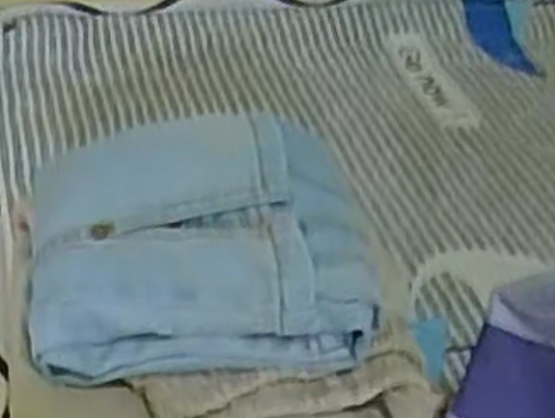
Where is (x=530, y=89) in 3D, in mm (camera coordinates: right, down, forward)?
(174, -82, 786)

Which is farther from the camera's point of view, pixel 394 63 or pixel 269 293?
pixel 394 63

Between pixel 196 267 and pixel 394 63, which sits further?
pixel 394 63

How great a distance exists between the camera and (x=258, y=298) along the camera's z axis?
0.48m

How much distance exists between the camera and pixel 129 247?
49.3cm

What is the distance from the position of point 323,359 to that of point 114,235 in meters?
0.11

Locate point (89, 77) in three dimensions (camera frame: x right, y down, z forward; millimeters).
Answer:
(-128, -90, 753)

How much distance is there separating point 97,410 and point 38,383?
0.03 metres

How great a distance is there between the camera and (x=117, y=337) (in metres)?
0.48

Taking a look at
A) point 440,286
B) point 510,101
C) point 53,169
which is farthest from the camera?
point 510,101

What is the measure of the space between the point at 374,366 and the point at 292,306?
0.05 m

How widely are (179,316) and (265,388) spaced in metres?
0.05

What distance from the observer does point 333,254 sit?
50.0cm

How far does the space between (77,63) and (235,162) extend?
277 millimetres

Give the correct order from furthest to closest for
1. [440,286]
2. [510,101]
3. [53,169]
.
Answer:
[510,101] > [440,286] > [53,169]

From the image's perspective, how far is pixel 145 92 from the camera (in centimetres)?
76.2

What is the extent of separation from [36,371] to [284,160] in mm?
152

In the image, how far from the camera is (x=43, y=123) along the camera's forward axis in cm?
71.3

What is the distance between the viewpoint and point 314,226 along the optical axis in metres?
0.52

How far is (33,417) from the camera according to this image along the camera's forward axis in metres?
0.47

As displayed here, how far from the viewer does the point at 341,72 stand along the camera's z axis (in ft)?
2.53

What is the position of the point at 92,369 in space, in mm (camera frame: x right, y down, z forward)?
(-82, 71, 487)

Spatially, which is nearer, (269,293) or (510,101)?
(269,293)
